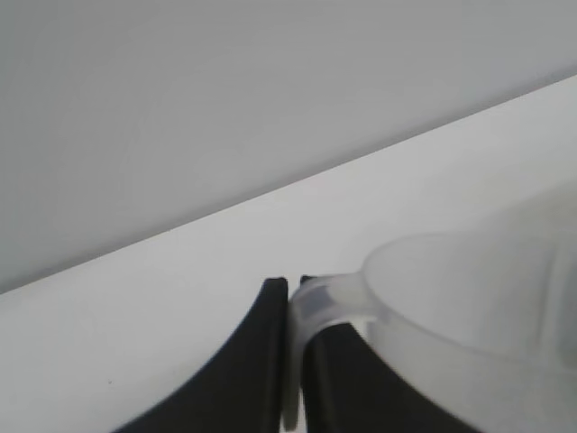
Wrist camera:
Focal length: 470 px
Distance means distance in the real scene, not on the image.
[request] distance between point [283, 299] and point [275, 132]?
[reply] 0.304 m
[request] distance between point [187, 409] and point [369, 370]?
[reply] 0.031 m
[request] distance between point [476, 225] and point [212, 407]?
[reply] 0.305 m
[request] I'm trying to figure out if point [476, 225] or point [212, 407] is closer to the camera. Which?
[reply] Point [212, 407]
[request] I want the depth gap: how far behind point [283, 299] is point [275, 132]?
[reply] 0.292 m
